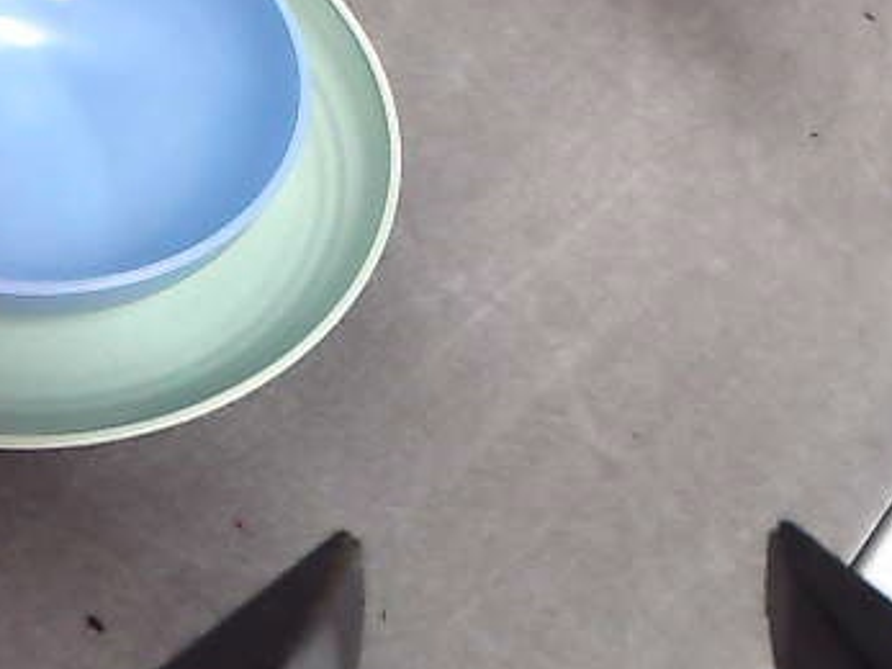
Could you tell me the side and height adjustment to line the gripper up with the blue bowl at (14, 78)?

6.2 inches to the left, 0.3 inches up

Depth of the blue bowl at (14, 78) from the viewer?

13.1 inches

